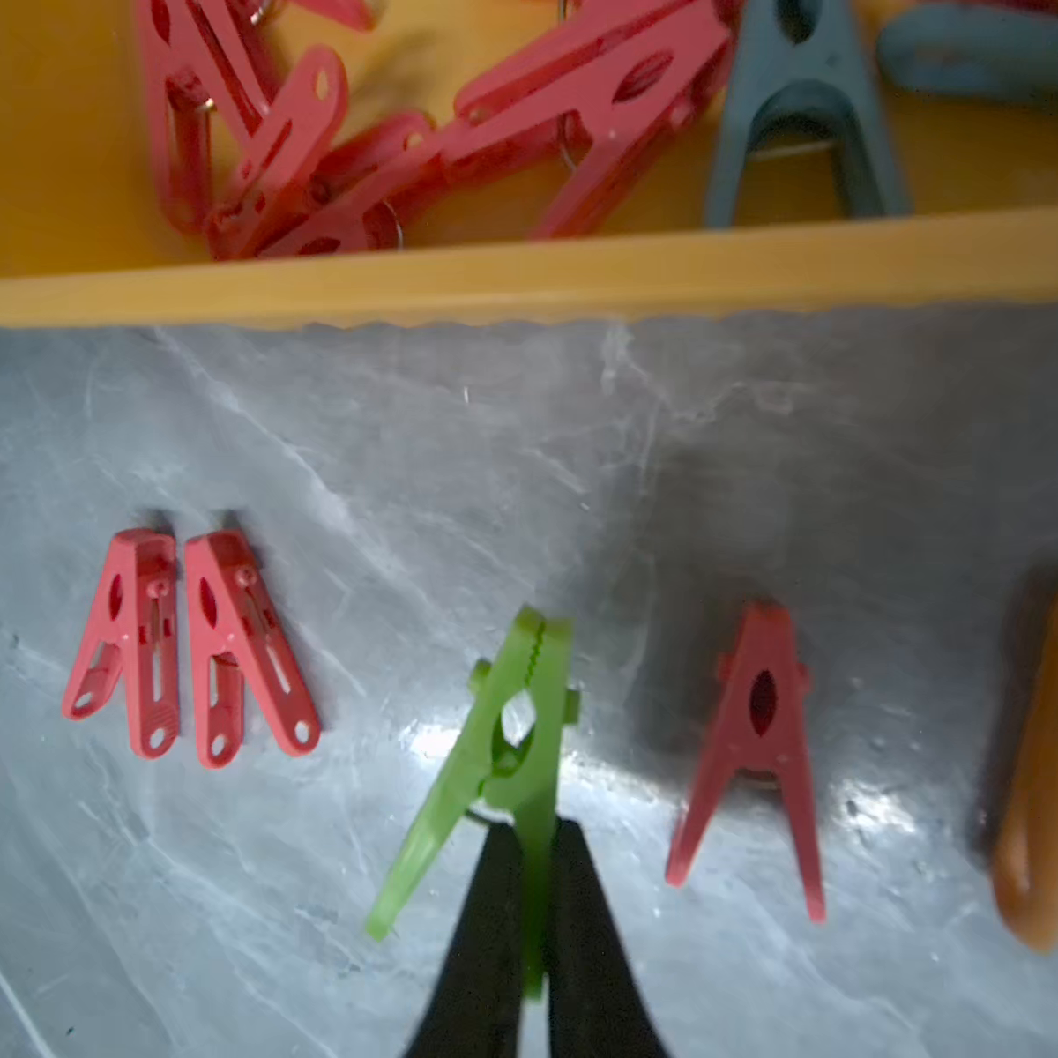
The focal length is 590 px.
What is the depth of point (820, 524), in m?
0.114
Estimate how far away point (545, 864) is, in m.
0.082
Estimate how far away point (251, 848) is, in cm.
16.0
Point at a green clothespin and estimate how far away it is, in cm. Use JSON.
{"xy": [495, 780], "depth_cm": 9.3}
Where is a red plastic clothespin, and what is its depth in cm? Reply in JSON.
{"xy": [618, 71], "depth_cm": 10.7}
